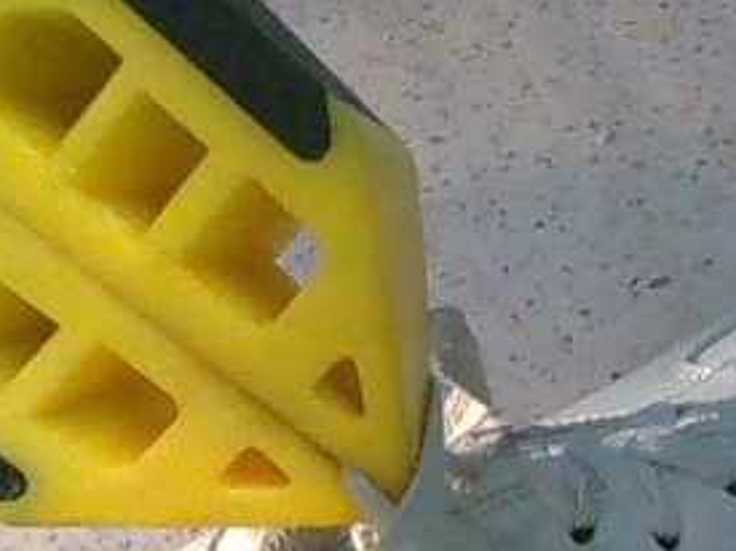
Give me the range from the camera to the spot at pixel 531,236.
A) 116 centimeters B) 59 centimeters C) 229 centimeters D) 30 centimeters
D
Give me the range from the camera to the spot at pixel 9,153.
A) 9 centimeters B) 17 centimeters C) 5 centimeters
A
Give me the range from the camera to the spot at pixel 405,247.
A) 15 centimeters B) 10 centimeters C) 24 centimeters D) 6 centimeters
B
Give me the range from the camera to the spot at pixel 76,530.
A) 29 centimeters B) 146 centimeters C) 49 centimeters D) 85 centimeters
A
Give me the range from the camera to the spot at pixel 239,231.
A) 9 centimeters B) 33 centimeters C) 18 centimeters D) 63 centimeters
A
